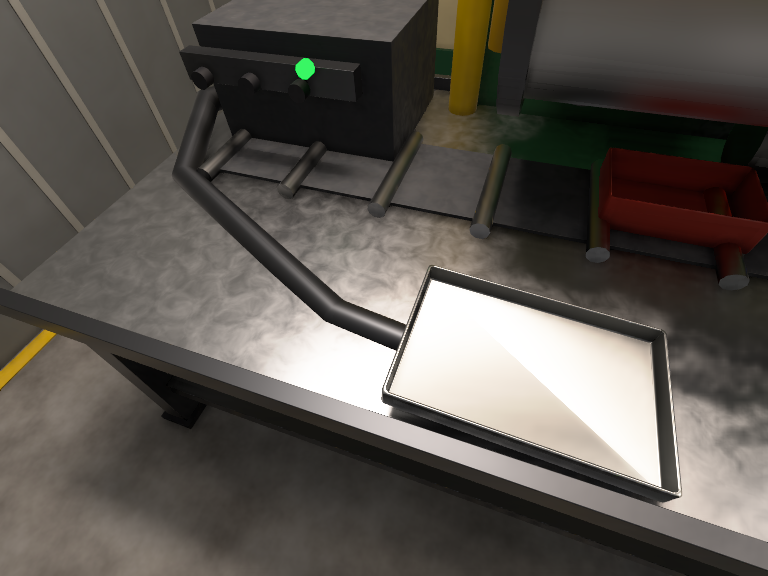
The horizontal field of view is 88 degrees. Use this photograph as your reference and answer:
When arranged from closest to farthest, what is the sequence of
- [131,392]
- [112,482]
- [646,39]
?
[646,39] → [112,482] → [131,392]

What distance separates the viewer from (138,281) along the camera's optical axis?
1054 millimetres

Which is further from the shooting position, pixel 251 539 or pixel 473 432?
pixel 251 539

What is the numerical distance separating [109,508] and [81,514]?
0.325 feet

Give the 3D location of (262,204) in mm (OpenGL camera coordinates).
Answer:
(-377, 259, -1237)

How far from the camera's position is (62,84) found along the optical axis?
182.7cm

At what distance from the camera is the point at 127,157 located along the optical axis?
222.2 cm

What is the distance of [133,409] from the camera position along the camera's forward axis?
1720 mm

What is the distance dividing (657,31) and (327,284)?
31.60 inches

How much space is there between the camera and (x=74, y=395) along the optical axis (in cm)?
177.3

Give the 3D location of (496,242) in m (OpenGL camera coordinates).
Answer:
(0.308, 0.125, -1.092)

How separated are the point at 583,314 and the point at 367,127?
2.734 ft

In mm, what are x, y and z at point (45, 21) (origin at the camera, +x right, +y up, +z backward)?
(-1455, 1146, -1713)

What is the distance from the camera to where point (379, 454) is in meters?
1.29

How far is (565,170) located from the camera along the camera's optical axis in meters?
1.25

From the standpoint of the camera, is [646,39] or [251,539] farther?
[251,539]

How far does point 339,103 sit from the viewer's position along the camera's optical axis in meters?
1.22

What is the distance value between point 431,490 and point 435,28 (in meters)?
1.66

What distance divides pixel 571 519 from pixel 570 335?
64.7cm

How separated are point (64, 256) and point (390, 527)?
1.34 m

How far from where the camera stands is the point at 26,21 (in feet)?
5.40

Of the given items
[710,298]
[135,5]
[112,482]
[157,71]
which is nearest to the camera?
[710,298]

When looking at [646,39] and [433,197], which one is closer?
[646,39]
